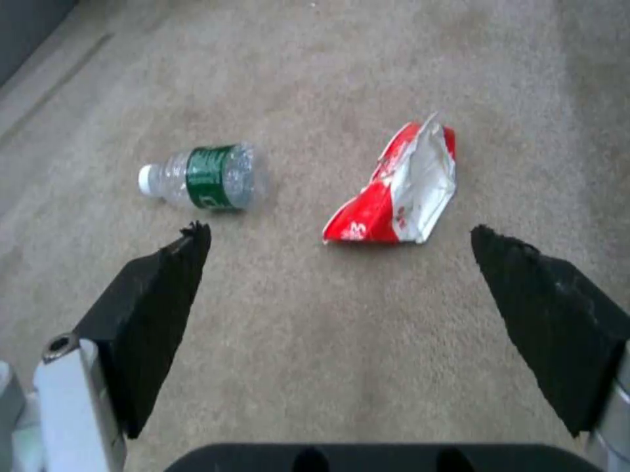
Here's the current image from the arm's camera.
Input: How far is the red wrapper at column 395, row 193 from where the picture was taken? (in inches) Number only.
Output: 11.1
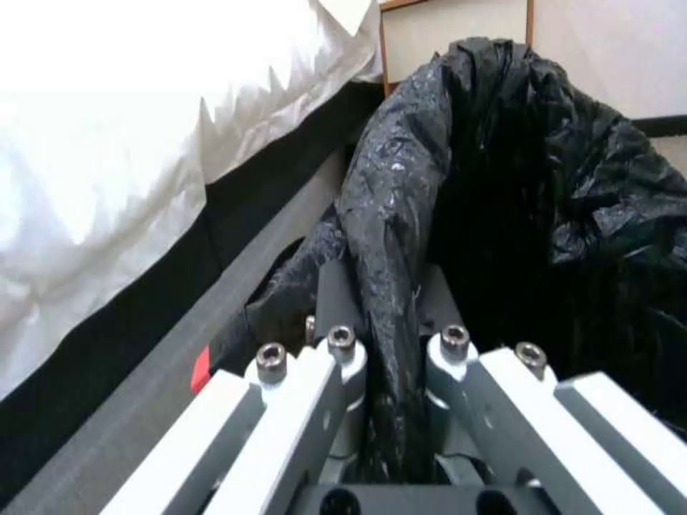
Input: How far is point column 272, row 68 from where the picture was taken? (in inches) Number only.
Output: 23.7
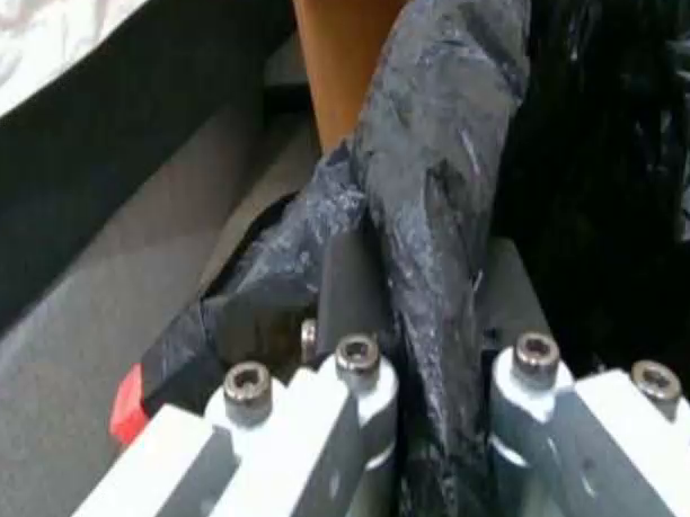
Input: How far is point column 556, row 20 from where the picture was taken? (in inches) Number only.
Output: 6.1
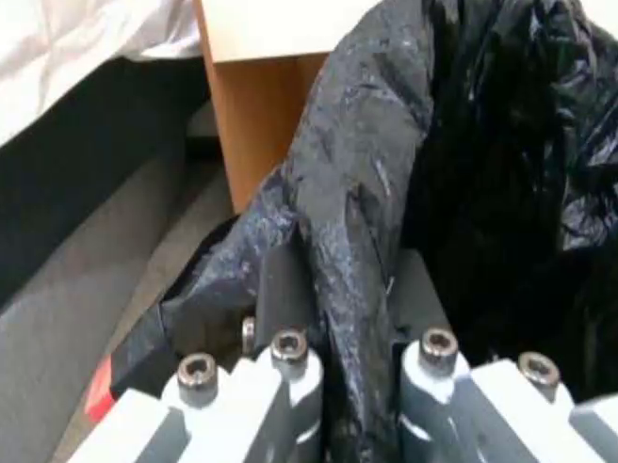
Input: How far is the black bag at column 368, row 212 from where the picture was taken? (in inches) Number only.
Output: 4.3
